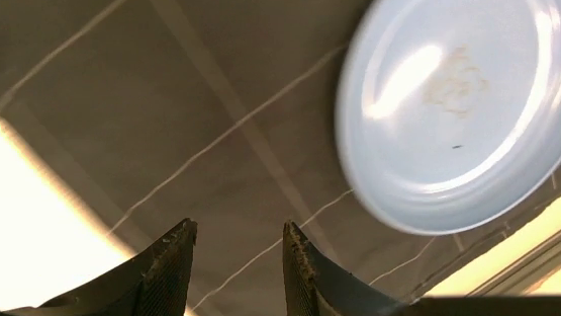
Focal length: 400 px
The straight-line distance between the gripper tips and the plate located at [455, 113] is twenty-one centimetres.
